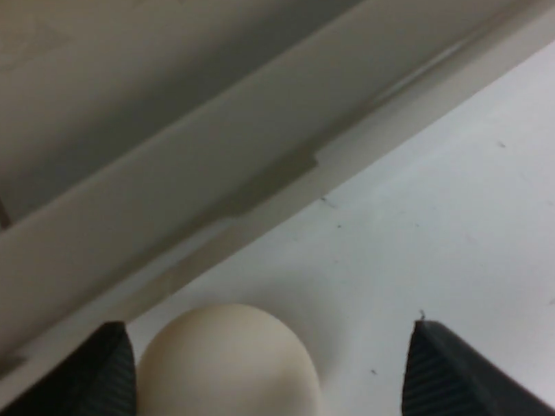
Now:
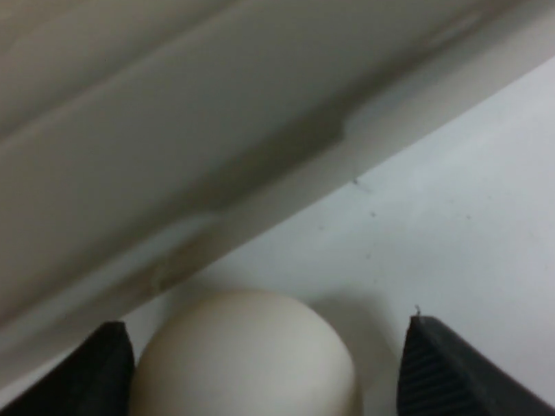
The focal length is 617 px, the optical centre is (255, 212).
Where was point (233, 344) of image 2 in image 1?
[224, 336]
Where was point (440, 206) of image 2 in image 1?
[394, 217]
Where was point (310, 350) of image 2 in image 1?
[286, 339]
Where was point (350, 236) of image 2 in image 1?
[320, 246]
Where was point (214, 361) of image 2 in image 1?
[208, 350]
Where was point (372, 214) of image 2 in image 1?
[337, 226]
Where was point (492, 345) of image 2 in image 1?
hidden
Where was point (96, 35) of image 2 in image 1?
[96, 79]
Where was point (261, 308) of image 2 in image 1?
[245, 307]
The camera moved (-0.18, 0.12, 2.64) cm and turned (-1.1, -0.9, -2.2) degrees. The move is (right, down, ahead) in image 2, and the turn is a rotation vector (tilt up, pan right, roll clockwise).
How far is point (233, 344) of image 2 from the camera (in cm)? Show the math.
Same point in image 1: (224, 336)
Lens distortion: small
With the camera's turn undone = (224, 336) rotated by (1.1, 0.9, 2.2) degrees = (229, 323)
Parallax in y = 323 - 344 = -21 px
Pixels from centre = 323 - 212 = 111 px
Depth = (focal length · move down - pixels from centre · move ahead) / parallax = (617 · 0.12 - 111 · 2.64) / (-21) = (74.04 - 293.04) / (-21) = -219 / (-21) = 10.4 cm
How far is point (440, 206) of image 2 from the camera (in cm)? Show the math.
Same point in image 1: (394, 217)
Lens distortion: small
With the camera's turn undone = (394, 217) rotated by (1.1, 0.9, 2.2) degrees = (404, 211)
Parallax in x = 404 - 440 = -36 px
Pixels from centre = 404 - 255 = 149 px
Depth = (focal length · move right - pixels from centre · move ahead) / parallax = (617 · (-0.18) - 149 · 2.64) / (-36) = (-111.06 - 393.36) / (-36) = -504.42 / (-36) = 14.0 cm
